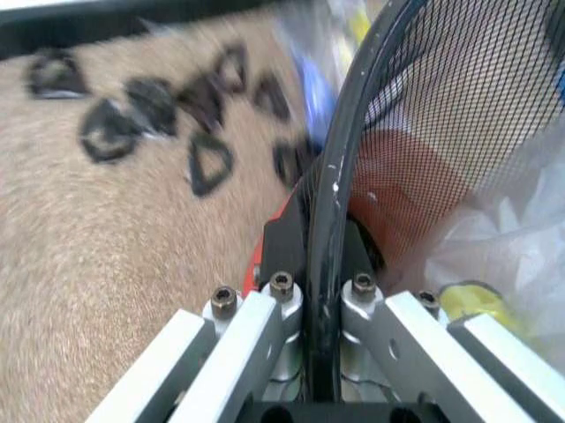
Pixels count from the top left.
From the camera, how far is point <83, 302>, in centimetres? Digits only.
29.8
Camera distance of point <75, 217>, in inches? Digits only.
12.1
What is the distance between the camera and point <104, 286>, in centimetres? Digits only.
30.9
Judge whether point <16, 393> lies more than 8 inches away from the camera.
Yes.
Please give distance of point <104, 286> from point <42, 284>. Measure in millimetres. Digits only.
54
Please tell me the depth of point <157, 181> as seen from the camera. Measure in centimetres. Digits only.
34.1
